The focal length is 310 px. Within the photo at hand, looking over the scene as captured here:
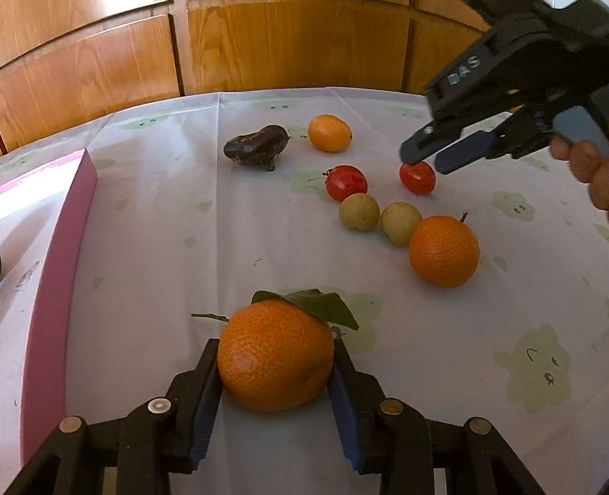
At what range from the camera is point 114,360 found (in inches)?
4.25

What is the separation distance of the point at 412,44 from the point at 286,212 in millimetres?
463

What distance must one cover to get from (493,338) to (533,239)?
4.96 inches

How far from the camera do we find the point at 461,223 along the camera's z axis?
0.477 feet

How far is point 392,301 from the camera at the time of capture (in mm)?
147

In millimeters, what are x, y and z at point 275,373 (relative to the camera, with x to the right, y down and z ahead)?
(-8, 37, 84)

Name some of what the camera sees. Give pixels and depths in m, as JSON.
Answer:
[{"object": "leafy orange", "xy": [274, 353], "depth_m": 0.085}, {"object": "pink tray", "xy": [50, 270], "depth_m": 0.108}, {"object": "worktop", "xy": [176, 231], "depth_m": 0.173}]

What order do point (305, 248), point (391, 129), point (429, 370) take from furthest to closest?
point (391, 129) → point (305, 248) → point (429, 370)

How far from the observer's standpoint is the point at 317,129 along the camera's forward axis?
0.254m

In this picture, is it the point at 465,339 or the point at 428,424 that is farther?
the point at 465,339

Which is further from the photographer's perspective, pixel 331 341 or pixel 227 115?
pixel 227 115

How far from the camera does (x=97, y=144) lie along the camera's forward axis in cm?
27.7

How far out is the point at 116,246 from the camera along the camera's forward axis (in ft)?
0.526

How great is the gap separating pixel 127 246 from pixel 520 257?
0.265m

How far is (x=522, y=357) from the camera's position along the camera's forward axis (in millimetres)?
122

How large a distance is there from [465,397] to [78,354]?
17.8 cm

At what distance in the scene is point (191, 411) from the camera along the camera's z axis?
0.220 feet

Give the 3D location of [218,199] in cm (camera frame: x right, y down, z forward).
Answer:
(-5.8, -3.3, 19.9)
